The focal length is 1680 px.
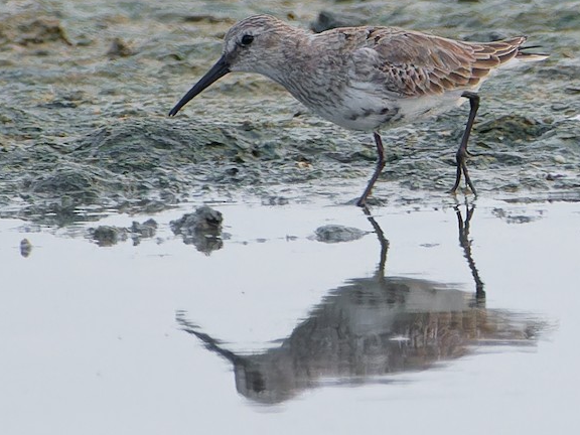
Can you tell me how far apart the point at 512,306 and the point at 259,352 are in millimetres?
1080

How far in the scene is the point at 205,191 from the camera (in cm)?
849

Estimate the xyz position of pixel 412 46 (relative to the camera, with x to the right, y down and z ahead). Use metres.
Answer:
(0.62, -0.86, 8.50)

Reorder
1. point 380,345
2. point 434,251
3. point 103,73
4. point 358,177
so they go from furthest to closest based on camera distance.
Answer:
point 103,73, point 358,177, point 434,251, point 380,345

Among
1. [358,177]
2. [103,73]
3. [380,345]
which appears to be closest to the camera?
[380,345]

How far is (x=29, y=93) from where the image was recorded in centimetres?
1000

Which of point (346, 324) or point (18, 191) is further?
point (18, 191)

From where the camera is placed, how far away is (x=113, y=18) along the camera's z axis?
11516mm

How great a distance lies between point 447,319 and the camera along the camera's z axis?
21.0ft

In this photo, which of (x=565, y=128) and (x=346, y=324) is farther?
(x=565, y=128)

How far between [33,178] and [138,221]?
0.90 m

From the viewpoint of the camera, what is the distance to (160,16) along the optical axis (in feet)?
37.8

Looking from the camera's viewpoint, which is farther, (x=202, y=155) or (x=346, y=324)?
(x=202, y=155)

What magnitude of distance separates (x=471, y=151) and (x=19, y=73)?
3.00 m

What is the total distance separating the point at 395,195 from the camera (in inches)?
333

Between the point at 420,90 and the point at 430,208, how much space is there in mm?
590

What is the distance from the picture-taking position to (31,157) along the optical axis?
883cm

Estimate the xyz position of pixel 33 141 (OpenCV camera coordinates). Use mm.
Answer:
(-1396, -414, 9086)

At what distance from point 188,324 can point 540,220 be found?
2257 mm

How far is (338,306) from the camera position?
6.56 m

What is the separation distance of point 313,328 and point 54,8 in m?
6.03

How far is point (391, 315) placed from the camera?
647cm

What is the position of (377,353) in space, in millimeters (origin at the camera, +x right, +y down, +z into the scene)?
(308, 484, 6000)
